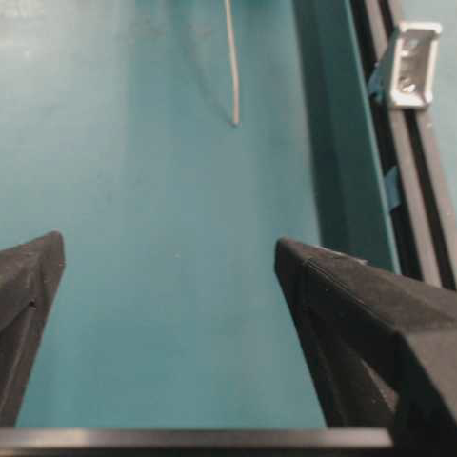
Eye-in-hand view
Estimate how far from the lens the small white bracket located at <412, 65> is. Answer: around 287 mm
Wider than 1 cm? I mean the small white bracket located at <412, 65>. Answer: yes
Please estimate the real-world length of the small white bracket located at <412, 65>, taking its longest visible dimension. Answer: around 38 mm
